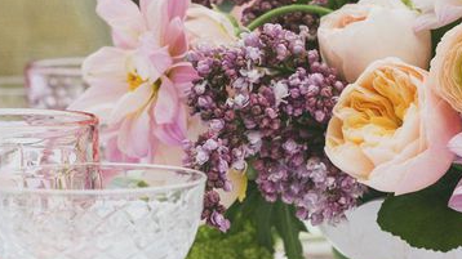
Could you tell me the width of the lilac flower cluster seen at (269, 124)?
0.3 feet

From where this photo was taken, how far away is the lilac flower cluster seen at (269, 124)?
4.3 feet

